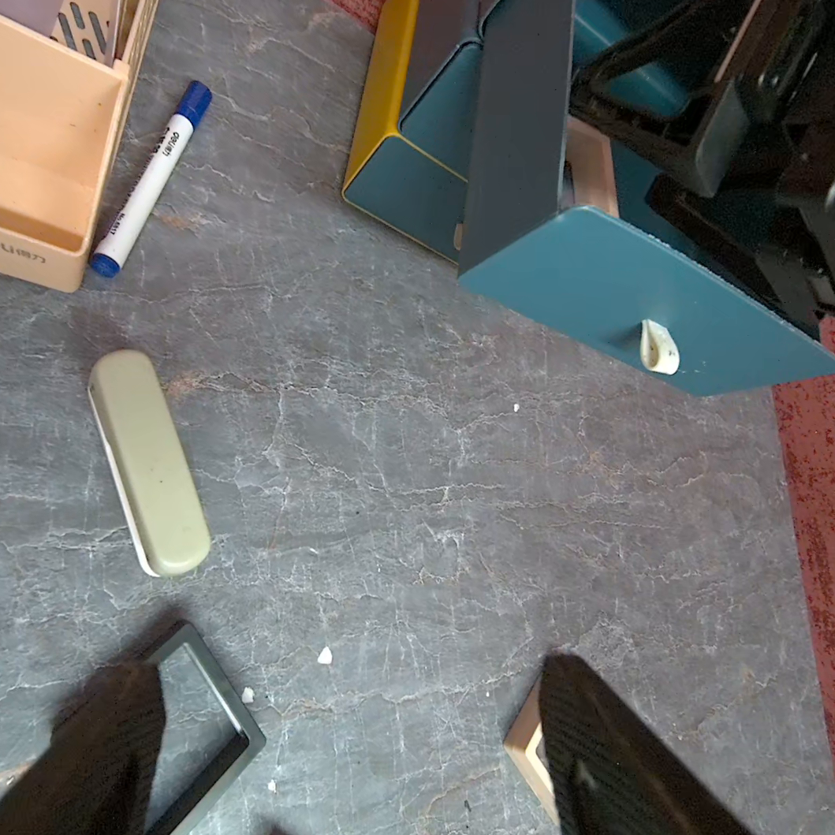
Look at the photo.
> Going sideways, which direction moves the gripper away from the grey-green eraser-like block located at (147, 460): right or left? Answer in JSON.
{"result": "right"}
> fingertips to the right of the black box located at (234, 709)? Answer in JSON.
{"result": true}
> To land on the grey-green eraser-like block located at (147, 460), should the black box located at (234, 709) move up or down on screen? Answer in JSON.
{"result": "up"}
